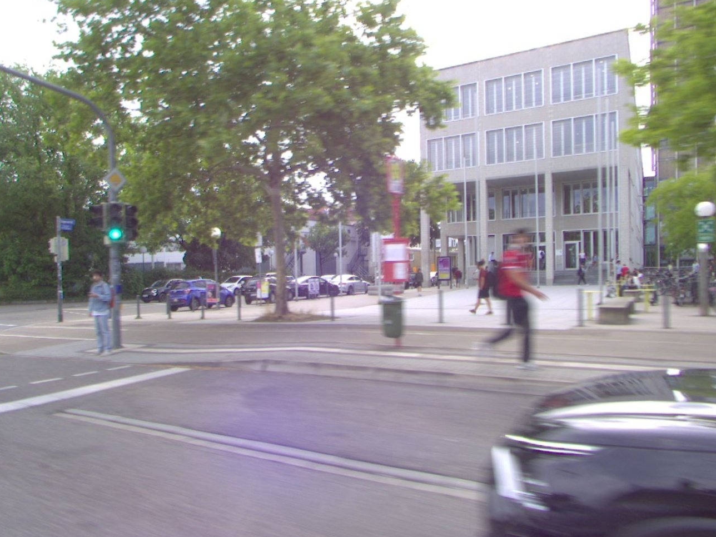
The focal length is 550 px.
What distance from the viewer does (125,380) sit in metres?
8.29

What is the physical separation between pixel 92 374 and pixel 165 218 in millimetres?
9101

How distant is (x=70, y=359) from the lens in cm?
1092

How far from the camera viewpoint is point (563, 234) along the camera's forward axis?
5099 cm

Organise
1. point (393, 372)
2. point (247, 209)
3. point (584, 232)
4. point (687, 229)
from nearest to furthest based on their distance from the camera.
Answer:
point (393, 372), point (247, 209), point (687, 229), point (584, 232)

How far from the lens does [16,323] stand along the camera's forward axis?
19527 millimetres

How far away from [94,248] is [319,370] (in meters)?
33.8

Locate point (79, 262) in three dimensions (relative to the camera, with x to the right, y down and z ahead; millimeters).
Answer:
(-19351, -442, 36782)

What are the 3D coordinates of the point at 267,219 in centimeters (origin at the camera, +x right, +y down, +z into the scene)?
(-326, -168, 1949)

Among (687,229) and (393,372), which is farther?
(687,229)

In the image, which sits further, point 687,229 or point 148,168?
point 687,229

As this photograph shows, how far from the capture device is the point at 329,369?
825 cm

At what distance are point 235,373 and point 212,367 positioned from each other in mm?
869

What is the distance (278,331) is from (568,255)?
48231mm

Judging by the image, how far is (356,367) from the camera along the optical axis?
807 cm

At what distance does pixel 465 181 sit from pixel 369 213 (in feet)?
103

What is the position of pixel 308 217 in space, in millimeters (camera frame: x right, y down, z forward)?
(-1722, -1664, 18646)

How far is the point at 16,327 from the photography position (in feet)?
59.9

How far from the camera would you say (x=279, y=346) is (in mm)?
10548

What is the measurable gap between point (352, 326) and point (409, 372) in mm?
5710

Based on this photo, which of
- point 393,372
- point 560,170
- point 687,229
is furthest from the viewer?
point 560,170

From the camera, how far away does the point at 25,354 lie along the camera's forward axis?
12038 mm

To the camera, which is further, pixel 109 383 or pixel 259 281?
pixel 259 281
